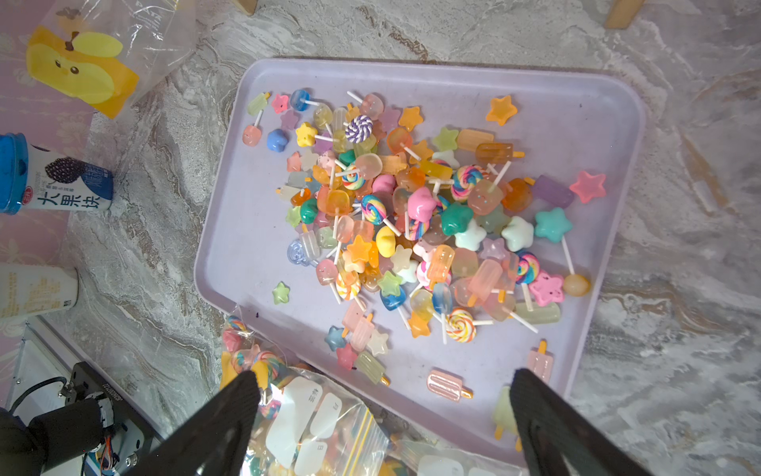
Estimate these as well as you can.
the lilac tray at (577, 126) gripper-relative location	right 14.2cm, up 6.6cm, forward 14.5cm
